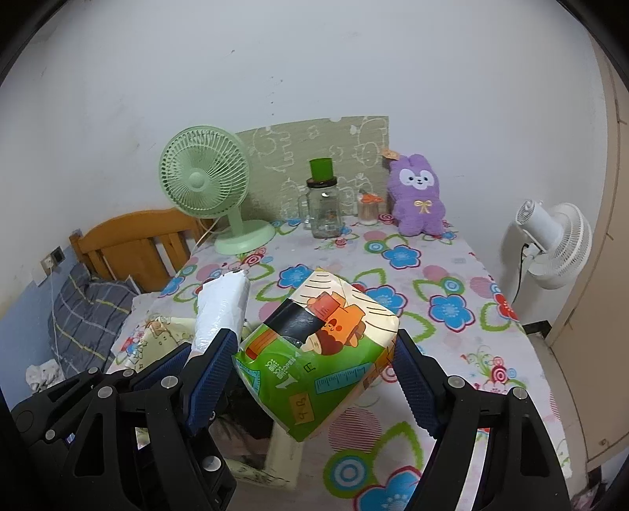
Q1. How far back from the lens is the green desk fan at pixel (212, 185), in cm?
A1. roughly 45.0 cm

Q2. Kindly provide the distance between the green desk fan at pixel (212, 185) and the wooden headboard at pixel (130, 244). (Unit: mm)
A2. roughly 642 mm

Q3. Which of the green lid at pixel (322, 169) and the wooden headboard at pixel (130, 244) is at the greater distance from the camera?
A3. the wooden headboard

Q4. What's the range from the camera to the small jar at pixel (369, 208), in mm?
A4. roughly 596 mm

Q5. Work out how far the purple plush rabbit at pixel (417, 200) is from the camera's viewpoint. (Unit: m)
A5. roughly 0.524 m

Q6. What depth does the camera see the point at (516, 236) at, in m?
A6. roughly 0.651 m

